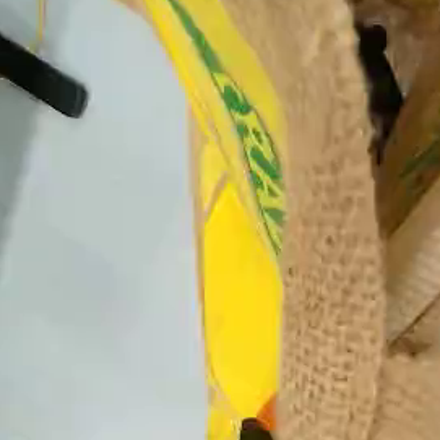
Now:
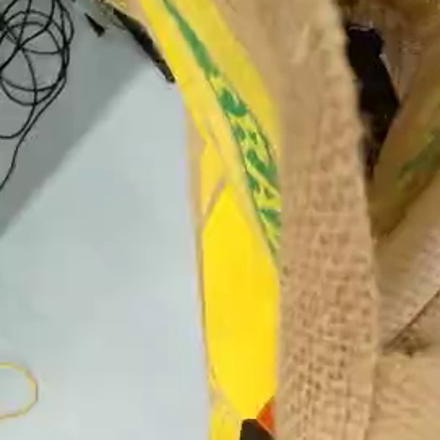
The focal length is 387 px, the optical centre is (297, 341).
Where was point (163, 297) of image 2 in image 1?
[156, 357]
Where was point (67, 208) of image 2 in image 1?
[26, 294]
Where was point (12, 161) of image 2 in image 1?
out of view
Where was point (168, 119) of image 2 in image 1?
[86, 161]
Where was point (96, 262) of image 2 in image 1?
[76, 340]
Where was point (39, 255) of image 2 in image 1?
[21, 350]
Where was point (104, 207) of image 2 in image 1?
[61, 280]
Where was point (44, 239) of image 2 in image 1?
[18, 333]
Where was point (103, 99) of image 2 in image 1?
[13, 165]
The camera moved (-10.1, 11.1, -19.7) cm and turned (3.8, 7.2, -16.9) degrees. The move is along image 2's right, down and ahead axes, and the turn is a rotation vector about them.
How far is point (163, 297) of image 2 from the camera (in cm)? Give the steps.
Same point in image 1: (156, 357)
Lens distortion: small
Without the rotation = (156, 357) rotated by (-3.8, -7.2, 16.9) degrees = (96, 332)
Parallax in x = 96 - 163 = -67 px
Pixels from centre = 96 - 297 = -201 px
Depth = (focal length · move right - pixels from centre · move ahead) / parallax = (387 · (-10.1) - (-201) · (-19.7)) / (-67) = (-3908.7 - 3959.7) / (-67) = -7868.4 / (-67) = 117.4 cm
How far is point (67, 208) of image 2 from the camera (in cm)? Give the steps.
Same point in image 1: (26, 294)
Lens distortion: small
Without the rotation = (26, 294) rotated by (-3.8, -7.2, 16.9) degrees = (-24, 225)
Parallax in x = -24 - 67 = -91 px
Pixels from centre = -24 - 297 = -321 px
Depth = (focal length · move right - pixels from centre · move ahead) / parallax = (387 · (-10.1) - (-321) · (-19.7)) / (-91) = (-3908.7 - 6323.7) / (-91) = -10232.4 / (-91) = 112.4 cm
